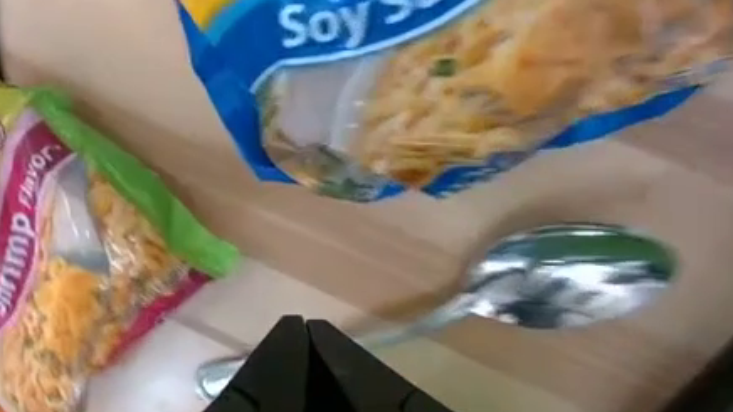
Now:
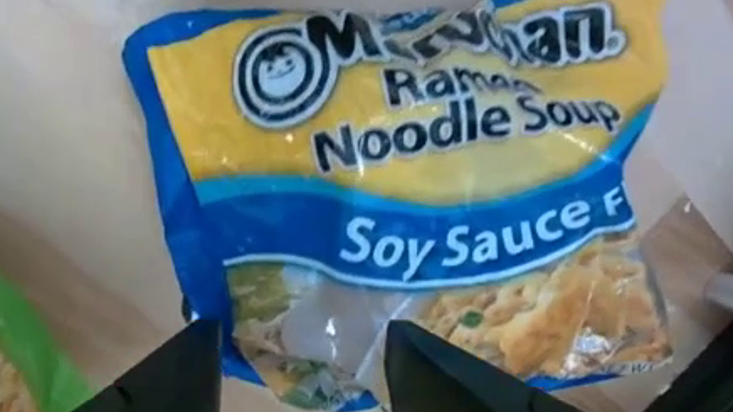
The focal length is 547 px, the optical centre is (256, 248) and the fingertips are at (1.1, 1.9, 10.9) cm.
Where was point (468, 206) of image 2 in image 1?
out of view
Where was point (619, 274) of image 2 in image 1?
out of view
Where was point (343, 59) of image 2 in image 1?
out of view
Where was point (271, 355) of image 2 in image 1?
[295, 155]
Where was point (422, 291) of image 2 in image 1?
[374, 54]
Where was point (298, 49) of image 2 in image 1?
out of view
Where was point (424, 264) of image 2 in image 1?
[370, 28]
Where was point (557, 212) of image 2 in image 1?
out of view
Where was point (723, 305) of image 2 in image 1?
out of view
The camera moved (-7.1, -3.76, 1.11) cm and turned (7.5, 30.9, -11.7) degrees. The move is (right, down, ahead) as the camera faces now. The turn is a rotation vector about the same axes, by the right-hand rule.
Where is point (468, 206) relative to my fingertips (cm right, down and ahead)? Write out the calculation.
Match in image 1: out of view, so can't triangulate
Estimated depth ≈ 11.3 cm
Right of the camera = (x − centre x) × depth / focal length = (468 − 256) × 11.3 / 547 = 4.4 cm
Down from the camera = (y − centre y) × depth / focal length = (206 − 248) × 11.3 / 547 = -0.9 cm
Offset = (right, down, depth) − fingertips = (4.4, -0.9, 11.3) − (1.1, 1.9, 10.9) = (3.3, -2.8, 0.4) cm
Between the fingers? no
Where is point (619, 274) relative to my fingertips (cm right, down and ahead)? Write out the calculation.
Match in image 1: out of view, so can't triangulate
Estimated depth ≈ 12.4 cm
Right of the camera = (x − centre x) × depth / focal length = (619 − 256) × 12.4 / 547 = 8.2 cm
Down from the camera = (y − centre y) × depth / focal length = (274 − 248) × 12.4 / 547 = 0.6 cm
Offset = (right, down, depth) − fingertips = (8.2, 0.6, 12.4) − (1.1, 1.9, 10.9) = (7.1, -1.3, 1.5) cm
Between the fingers? no
